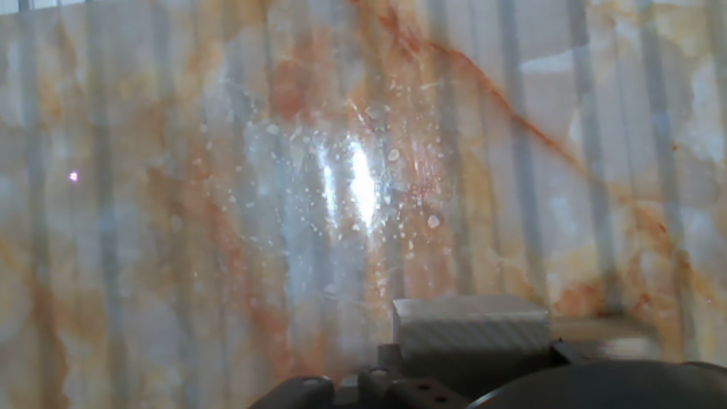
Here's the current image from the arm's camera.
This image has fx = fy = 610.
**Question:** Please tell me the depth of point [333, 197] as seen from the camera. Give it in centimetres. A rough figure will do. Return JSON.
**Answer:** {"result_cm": 40}

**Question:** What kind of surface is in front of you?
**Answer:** It is a shiny, marble-patterned surface with bright light reflecting off it.

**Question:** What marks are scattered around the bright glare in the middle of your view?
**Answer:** Small whitish specks and spots.

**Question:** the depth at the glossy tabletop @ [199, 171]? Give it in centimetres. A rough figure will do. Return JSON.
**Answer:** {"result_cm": 40}

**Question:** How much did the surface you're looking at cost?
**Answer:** I can't tell its price from the photo.

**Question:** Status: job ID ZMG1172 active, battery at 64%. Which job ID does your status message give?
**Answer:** ZMG1172

